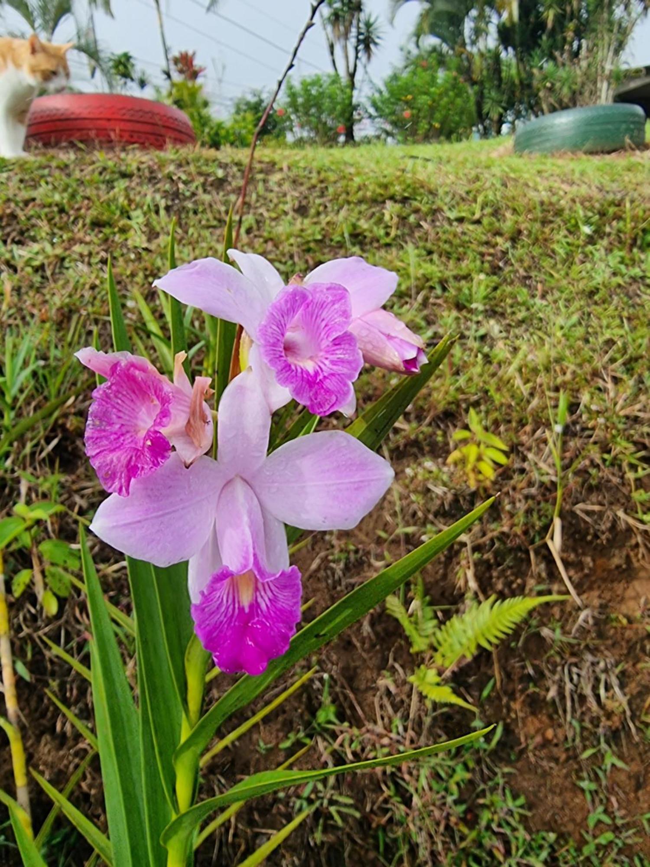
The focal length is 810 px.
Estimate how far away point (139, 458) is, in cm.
25.8
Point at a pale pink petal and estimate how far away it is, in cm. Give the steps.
Location: (322, 481)
Endpoints: (251, 486), (393, 474)
Apparent size = √((393 − 251)² + (486 − 474)²) = 143 px
Real size ≈ 5.0 cm
Depth = focal length × real size / apparent size = 810 × 5.0 / 143 = 28.3 cm
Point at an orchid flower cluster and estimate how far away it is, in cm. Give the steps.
Location: (242, 471)
Endpoints: (197, 634), (333, 260)
Apparent size = √((333 − 197)² + (634 − 260)²) = 398 px
Real size ≈ 13.7 cm
Depth = focal length × real size / apparent size = 810 × 13.7 / 398 = 27.9 cm
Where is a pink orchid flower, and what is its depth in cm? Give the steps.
Location: (244, 521)
Endpoints: (190, 596), (317, 432)
Apparent size = √((317 − 190)² + (596 − 432)²) = 207 px
Real size ≈ 7.2 cm
Depth = focal length × real size / apparent size = 810 × 7.2 / 207 = 28.2 cm
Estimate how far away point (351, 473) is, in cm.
28.5
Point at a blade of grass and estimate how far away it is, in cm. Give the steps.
Location: (297, 777)
Endpoints: (164, 829), (492, 725)
Apparent size = √((492 − 164)² + (829 − 725)²) = 344 px
Real size ≈ 13.3 cm
Depth = focal length × real size / apparent size = 810 × 13.3 / 344 = 31.3 cm
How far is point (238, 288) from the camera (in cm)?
28.7
